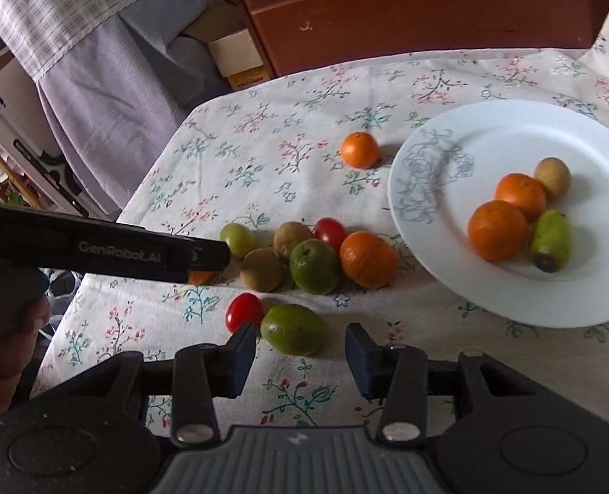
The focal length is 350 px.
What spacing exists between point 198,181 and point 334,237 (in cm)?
18.5

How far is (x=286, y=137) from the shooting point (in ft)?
1.09

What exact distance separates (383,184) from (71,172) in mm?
780

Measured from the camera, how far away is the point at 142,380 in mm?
79

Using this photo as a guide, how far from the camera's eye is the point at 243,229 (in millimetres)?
242

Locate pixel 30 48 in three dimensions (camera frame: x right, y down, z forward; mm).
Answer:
(-483, -355, 400)

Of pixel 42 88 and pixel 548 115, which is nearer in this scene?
pixel 548 115

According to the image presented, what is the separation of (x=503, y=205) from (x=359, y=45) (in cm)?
28.1

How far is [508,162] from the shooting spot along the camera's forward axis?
0.22 metres

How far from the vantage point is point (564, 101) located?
0.751 feet

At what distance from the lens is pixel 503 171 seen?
213 mm

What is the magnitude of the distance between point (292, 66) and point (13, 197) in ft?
2.88

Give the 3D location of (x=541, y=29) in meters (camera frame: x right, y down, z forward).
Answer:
(0.258, -0.234, 0.258)

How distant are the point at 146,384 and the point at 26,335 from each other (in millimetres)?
103

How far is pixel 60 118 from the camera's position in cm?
51.7

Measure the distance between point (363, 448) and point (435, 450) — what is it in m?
0.01

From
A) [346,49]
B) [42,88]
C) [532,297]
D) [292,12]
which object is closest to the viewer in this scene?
[532,297]

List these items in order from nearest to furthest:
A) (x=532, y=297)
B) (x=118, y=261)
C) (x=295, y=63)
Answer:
(x=118, y=261), (x=532, y=297), (x=295, y=63)

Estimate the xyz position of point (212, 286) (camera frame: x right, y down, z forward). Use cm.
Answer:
(-6.4, 2.8, 23.9)

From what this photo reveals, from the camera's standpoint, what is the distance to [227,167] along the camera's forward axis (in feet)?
1.10

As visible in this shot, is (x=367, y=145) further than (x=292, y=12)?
No

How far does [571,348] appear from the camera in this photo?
0.13m

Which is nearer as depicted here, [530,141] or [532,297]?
[532,297]
